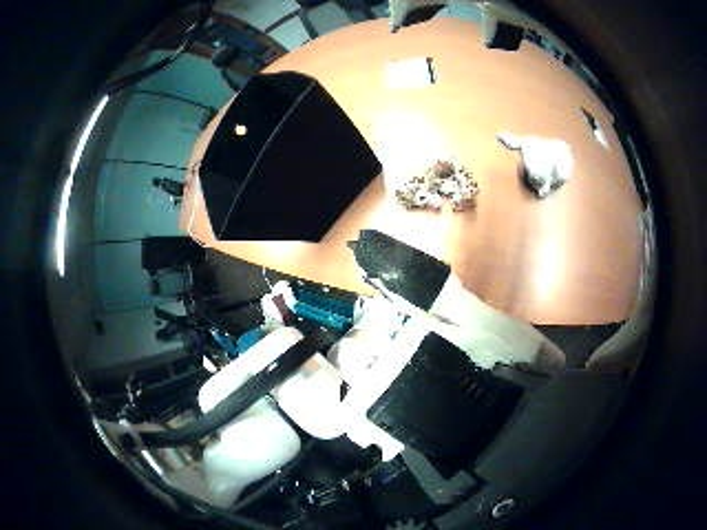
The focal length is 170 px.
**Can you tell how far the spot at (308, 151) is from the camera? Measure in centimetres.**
21.1

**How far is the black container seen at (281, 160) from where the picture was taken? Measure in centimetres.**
19.4

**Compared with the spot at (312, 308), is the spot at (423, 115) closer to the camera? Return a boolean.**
true

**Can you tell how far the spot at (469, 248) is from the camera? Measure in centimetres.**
30.7

